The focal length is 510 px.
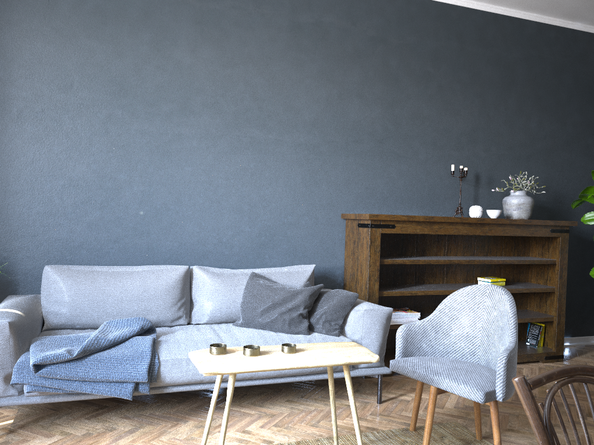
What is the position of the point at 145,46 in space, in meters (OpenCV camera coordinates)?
(-1.02, -1.24, 3.47)

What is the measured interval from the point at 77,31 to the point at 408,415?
10.3 feet

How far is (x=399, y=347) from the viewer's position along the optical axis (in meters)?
2.72

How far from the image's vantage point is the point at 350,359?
2136mm

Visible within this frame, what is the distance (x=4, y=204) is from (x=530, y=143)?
13.8ft

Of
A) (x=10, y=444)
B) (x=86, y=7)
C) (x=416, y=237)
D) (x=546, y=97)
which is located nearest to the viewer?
(x=10, y=444)

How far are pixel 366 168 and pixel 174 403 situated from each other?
2232 mm

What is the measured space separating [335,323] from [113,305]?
52.8 inches

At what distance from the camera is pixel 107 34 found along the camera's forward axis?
339 cm

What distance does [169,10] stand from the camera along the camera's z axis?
351 cm

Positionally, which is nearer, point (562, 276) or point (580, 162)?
point (562, 276)

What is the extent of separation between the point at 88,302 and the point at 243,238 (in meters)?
1.16

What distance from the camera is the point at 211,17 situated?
3.61 meters

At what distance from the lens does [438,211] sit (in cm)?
431

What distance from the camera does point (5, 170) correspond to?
321 centimetres

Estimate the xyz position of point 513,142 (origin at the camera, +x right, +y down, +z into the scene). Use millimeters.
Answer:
(1910, -778, 4546)

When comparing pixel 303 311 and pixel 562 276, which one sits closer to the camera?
pixel 303 311

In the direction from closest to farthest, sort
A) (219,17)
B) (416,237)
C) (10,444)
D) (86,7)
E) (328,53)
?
(10,444) < (86,7) < (219,17) < (328,53) < (416,237)

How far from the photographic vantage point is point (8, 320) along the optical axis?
2.50 m

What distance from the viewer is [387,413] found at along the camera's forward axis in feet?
9.85

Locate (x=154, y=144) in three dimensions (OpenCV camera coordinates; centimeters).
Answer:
(-97, -59, 351)

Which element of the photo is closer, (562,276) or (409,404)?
(409,404)

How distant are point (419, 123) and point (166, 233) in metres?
2.20
